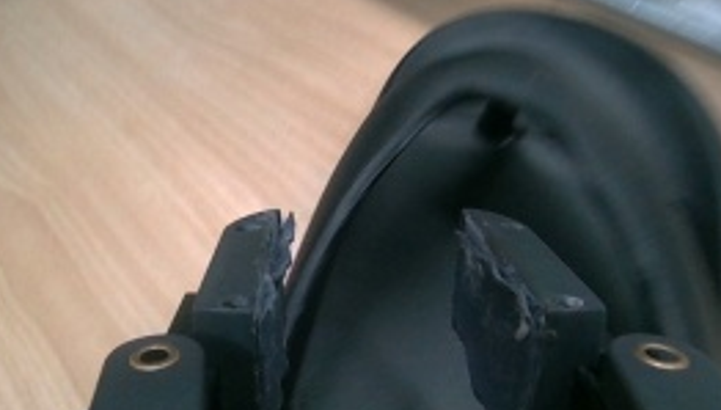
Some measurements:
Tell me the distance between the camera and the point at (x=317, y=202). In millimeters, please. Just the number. 207
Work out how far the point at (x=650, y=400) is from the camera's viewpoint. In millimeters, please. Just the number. 63
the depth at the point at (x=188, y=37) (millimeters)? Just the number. 276
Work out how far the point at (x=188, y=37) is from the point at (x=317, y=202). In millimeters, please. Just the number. 122
